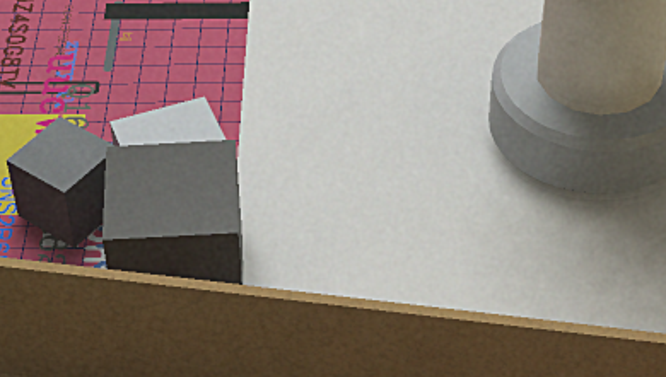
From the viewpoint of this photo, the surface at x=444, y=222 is 31.2 in away.
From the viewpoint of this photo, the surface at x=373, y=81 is 34.0 in away.
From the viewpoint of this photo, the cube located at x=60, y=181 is 30.0 in away.
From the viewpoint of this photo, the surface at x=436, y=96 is 33.7 in away.
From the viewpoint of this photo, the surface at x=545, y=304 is 29.7 in away.
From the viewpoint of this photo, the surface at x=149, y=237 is 27.8 in away.
